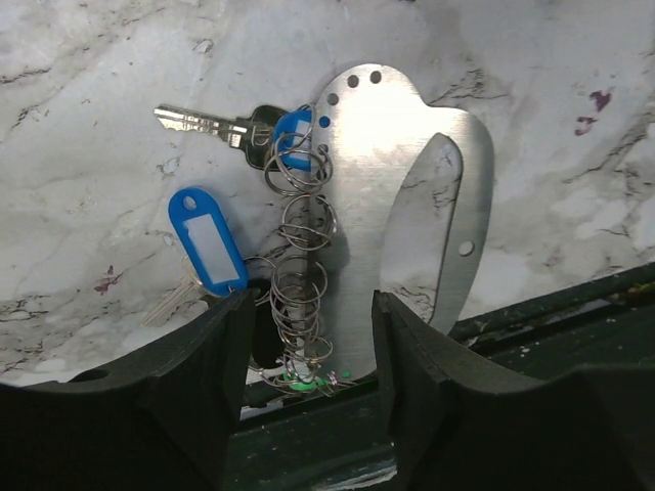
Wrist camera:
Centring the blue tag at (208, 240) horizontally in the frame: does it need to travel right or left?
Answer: Right.
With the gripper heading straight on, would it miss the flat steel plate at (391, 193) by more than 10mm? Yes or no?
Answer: Yes.
